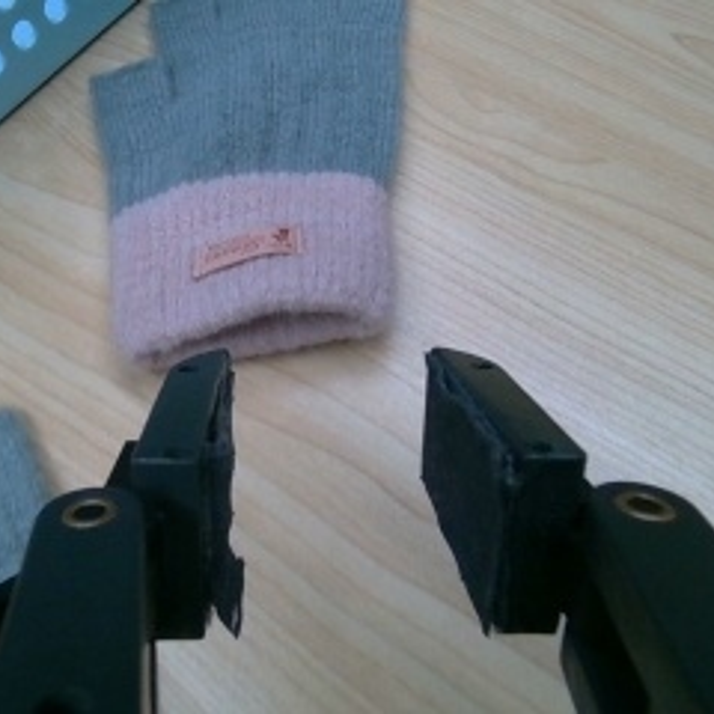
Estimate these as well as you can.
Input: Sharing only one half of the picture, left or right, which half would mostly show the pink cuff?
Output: left
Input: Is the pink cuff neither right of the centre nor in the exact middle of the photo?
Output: yes
